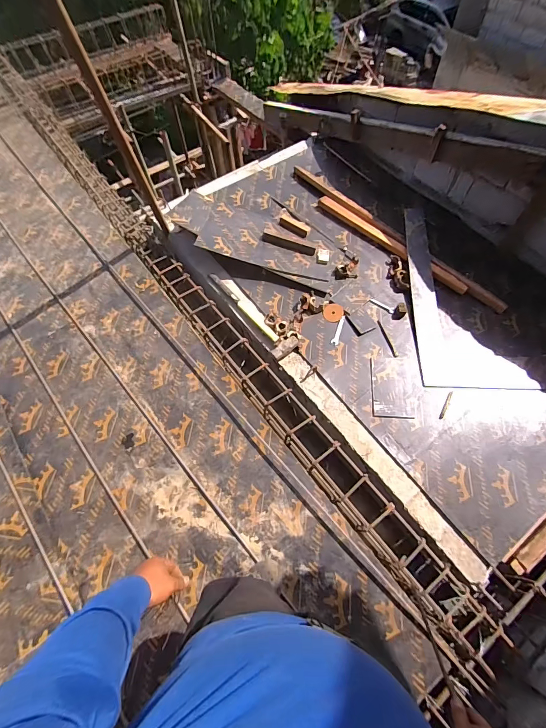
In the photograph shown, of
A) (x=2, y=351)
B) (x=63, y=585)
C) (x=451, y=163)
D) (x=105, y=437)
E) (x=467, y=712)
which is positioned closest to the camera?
(x=467, y=712)

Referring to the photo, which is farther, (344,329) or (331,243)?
(331,243)

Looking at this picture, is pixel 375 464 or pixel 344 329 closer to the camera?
pixel 375 464

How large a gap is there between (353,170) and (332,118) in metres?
0.42

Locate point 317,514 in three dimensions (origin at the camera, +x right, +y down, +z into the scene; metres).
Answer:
(0.175, 0.587, 1.316)

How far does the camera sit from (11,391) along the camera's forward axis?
1600mm

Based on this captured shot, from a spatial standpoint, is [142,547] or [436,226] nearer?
[142,547]

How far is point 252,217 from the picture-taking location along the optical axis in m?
2.03

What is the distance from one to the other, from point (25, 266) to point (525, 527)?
2.76 m

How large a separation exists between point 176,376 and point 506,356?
1.60 meters

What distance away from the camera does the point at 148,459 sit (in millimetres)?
1449

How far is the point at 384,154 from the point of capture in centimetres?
216.6

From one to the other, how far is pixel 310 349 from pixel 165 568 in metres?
1.23

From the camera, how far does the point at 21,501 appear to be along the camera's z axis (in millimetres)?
1366

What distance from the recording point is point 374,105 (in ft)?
6.82

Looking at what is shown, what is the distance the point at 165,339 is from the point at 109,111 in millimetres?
980

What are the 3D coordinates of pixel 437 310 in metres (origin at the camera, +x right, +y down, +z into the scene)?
(0.867, -0.279, 1.777)

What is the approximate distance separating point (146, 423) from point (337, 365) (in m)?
0.93

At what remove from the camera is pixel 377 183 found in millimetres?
2201

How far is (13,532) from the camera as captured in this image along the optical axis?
1323 millimetres

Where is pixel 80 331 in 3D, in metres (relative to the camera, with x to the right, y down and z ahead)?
(-0.999, -0.167, 1.752)

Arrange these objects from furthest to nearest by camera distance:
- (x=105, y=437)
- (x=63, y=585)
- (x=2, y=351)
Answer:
(x=2, y=351)
(x=105, y=437)
(x=63, y=585)

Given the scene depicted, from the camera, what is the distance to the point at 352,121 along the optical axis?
7.157 feet
